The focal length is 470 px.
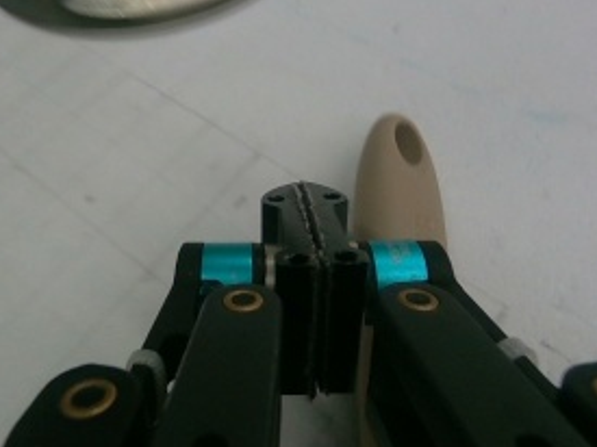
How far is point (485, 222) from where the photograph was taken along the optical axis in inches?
5.22

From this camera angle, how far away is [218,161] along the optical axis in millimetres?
140

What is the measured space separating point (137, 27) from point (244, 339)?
146 millimetres

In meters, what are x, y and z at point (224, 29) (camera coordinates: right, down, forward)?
(-0.027, -0.071, 0.167)

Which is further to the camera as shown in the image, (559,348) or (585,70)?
(585,70)

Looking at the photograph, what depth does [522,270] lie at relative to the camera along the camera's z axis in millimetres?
127

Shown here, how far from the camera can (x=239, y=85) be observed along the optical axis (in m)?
0.15

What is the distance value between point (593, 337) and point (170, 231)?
0.11 metres

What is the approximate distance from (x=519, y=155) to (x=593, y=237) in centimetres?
2.9

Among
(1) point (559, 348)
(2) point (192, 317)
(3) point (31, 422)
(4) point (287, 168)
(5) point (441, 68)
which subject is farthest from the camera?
(5) point (441, 68)

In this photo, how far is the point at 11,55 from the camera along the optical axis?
0.521ft

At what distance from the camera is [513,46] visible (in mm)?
165

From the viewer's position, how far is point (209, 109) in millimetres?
149

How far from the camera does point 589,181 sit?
14.0 centimetres

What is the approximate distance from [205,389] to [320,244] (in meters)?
0.04

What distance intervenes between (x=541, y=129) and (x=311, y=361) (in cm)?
11.1

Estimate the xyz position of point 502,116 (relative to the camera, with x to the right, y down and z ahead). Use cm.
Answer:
(6.2, -3.3, 15.0)

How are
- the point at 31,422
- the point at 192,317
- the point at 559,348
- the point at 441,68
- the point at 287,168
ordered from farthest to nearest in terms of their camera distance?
1. the point at 441,68
2. the point at 287,168
3. the point at 559,348
4. the point at 192,317
5. the point at 31,422

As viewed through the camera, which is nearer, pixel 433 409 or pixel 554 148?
pixel 433 409

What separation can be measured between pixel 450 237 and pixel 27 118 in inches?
5.34

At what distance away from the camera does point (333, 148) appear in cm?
14.3

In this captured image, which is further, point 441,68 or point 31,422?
point 441,68

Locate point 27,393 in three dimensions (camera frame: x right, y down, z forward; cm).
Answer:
(-6.5, 4.1, 10.7)
